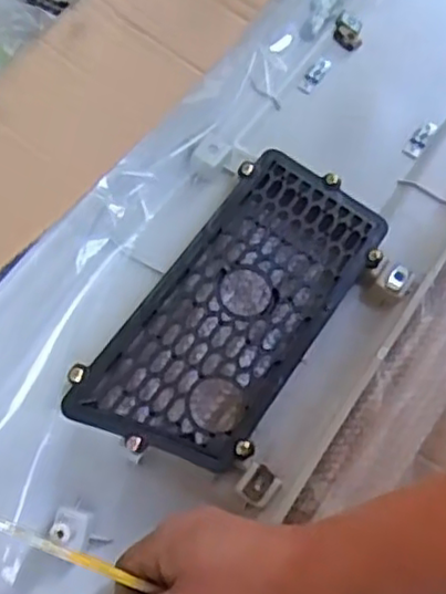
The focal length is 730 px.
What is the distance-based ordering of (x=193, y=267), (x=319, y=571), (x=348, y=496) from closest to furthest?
1. (x=319, y=571)
2. (x=348, y=496)
3. (x=193, y=267)

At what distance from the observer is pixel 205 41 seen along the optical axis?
1.945 ft

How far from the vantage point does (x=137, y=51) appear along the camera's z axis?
0.58 meters

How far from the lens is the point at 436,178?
25.34 inches

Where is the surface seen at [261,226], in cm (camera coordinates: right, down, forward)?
(3.0, -5.7, 58.5)

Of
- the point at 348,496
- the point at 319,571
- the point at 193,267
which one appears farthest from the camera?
the point at 193,267

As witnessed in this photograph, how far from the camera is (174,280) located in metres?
0.56

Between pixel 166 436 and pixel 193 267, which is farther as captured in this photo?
pixel 193 267

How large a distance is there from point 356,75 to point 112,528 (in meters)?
0.45

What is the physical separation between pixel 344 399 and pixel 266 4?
0.33 m

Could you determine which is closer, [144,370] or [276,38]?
[144,370]

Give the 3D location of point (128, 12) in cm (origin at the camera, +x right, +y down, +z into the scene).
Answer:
(-7.8, -23.5, 58.9)

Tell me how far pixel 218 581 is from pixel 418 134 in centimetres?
43.6

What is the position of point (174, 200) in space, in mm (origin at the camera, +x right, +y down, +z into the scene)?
(-41, -81, 606)

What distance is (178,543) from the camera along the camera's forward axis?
431 mm

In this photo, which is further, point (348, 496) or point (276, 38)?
point (276, 38)

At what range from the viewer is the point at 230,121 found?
0.63 m

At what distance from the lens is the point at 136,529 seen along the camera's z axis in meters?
0.53

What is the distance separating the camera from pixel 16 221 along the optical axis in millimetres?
548

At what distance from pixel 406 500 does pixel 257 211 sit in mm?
272

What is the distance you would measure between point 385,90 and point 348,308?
21.8 centimetres

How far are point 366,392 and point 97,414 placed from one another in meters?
0.20

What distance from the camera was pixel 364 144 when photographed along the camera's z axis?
684 mm
